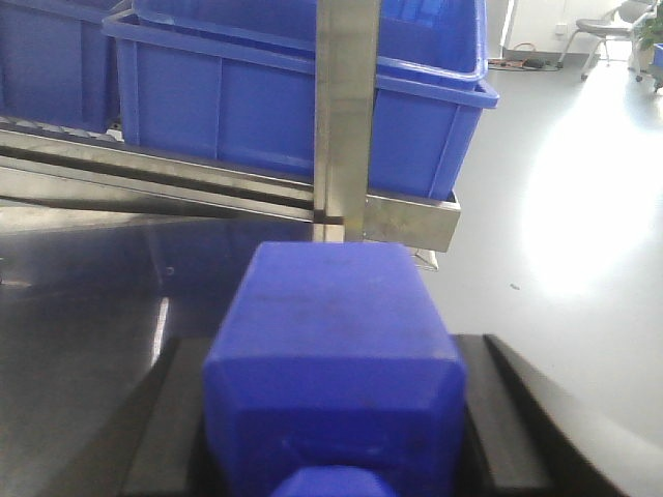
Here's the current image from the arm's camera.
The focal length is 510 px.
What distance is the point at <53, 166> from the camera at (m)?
Depth: 0.625 m.
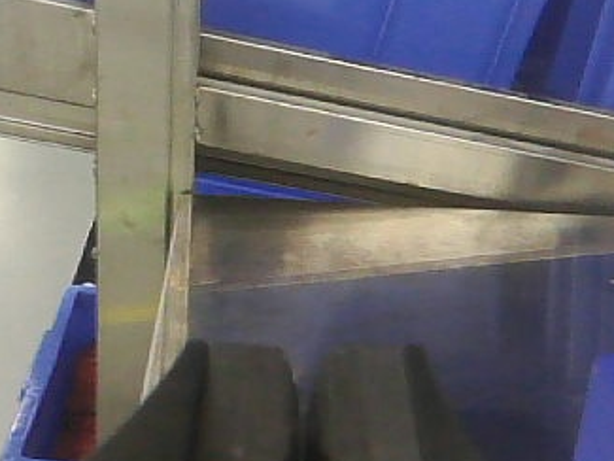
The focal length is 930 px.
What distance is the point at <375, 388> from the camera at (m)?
Depth: 0.101 m.
